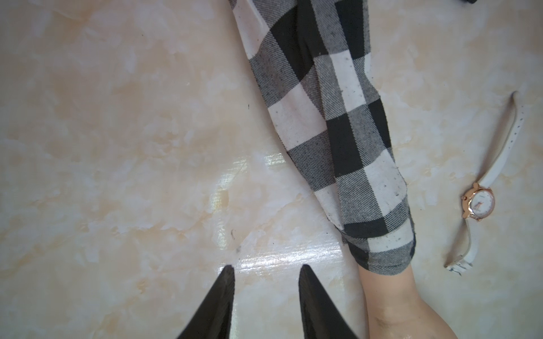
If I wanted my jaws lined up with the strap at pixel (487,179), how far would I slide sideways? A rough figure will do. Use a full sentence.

The side-to-side move that centers the gripper on the strap at pixel (487,179) is 23 cm to the right.

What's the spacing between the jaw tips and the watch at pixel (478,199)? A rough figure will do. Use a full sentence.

The Euclidean distance from the gripper fingertips to the watch at pixel (478,199) is 25 cm.

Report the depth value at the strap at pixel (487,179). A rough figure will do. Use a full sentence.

The distance between the lens and the strap at pixel (487,179) is 20 cm.

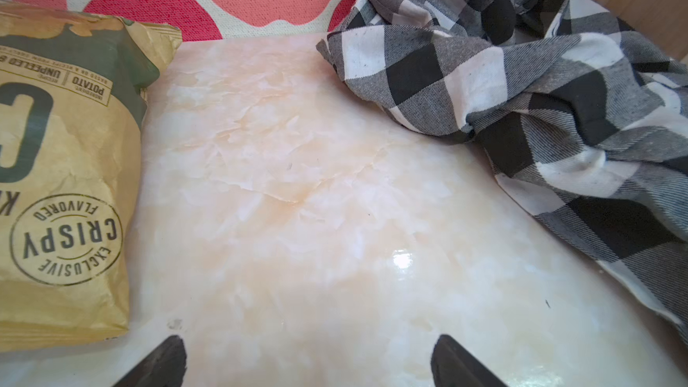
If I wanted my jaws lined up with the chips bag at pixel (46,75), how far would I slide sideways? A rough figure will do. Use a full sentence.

The side-to-side move that centers the gripper on the chips bag at pixel (46,75) is 15 cm to the left.

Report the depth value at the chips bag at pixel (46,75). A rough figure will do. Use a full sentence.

The distance between the lens and the chips bag at pixel (46,75) is 15 cm.

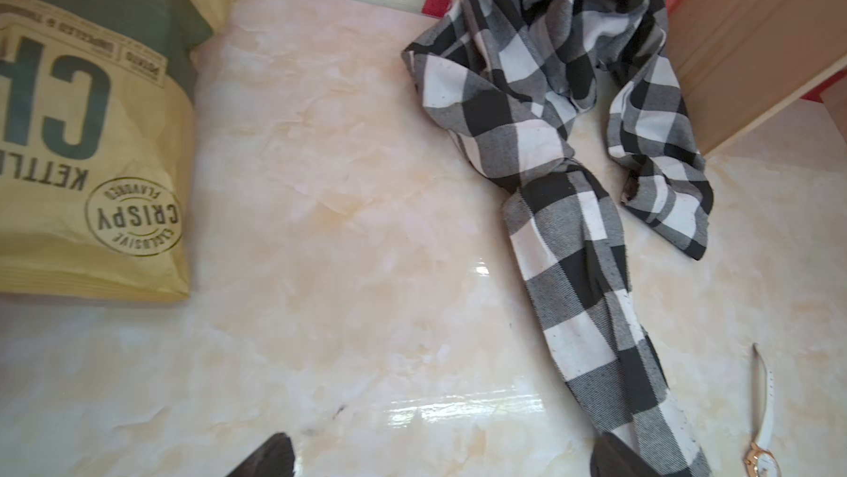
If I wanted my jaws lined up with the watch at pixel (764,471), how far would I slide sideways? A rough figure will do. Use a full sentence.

The side-to-side move that centers the gripper on the watch at pixel (764,471) is 29 cm to the right.

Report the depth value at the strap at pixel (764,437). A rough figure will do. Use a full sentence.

The distance between the lens and the strap at pixel (764,437) is 30 cm.

